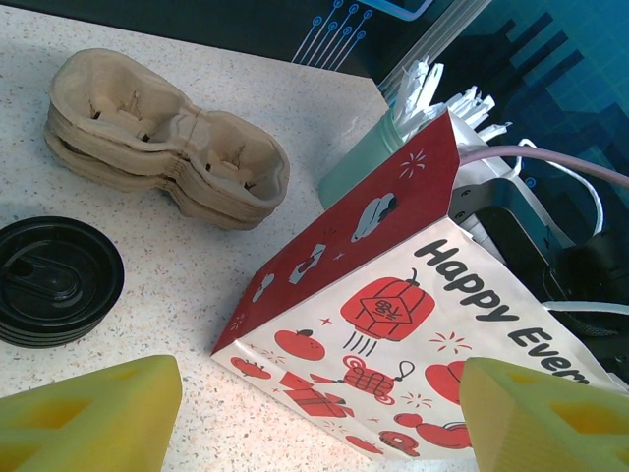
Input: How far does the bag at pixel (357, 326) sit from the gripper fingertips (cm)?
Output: ~14.7 centimeters.
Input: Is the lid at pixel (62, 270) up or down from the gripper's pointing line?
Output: Down.
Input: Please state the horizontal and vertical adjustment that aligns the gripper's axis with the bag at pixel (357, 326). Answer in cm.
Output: Right 2.3 centimeters, down 8.5 centimeters.
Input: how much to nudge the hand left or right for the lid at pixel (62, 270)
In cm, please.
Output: Left 19.5 centimeters.
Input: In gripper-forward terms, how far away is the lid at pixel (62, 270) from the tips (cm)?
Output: ~17.2 centimeters.
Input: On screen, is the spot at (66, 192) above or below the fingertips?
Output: Above.
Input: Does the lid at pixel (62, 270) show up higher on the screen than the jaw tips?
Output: Yes.
